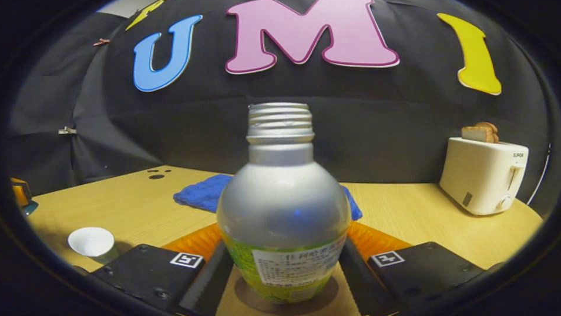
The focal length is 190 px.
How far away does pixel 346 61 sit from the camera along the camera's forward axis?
0.346 meters

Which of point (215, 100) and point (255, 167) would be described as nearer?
point (255, 167)

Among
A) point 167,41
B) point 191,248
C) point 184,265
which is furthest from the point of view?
point 167,41

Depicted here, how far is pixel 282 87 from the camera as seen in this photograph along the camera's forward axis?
41.1 cm

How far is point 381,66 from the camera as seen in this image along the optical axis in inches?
12.79

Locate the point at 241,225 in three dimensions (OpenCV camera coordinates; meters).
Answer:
(-0.018, 0.035, 0.082)

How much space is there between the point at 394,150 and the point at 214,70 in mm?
497

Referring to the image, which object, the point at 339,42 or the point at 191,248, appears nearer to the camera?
the point at 191,248

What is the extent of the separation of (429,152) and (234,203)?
0.460 m

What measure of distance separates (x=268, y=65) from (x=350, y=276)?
1.477ft

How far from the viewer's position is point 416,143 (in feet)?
1.174

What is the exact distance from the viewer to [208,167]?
1.872ft

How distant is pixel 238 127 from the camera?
0.483 m

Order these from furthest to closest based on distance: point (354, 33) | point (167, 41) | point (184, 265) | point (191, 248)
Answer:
point (167, 41) > point (354, 33) > point (191, 248) > point (184, 265)

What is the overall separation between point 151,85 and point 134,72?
0.405 feet

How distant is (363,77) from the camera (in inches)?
13.71

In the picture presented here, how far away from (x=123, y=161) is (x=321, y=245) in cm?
84.3

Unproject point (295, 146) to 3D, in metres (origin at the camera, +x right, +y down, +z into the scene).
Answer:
(0.007, -0.006, 0.089)

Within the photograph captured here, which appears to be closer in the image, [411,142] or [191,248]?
[191,248]

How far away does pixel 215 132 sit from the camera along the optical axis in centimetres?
50.9

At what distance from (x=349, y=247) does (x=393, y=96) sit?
1.240 feet

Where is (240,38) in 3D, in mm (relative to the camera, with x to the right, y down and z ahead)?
(-97, -337, 387)

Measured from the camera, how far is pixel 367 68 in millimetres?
338
